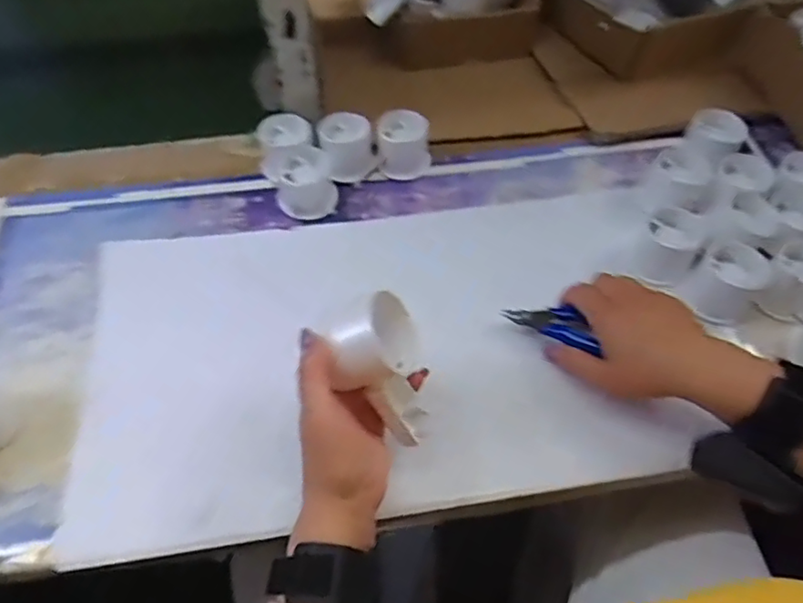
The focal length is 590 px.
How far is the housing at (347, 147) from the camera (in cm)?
62.7
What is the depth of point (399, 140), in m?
0.61
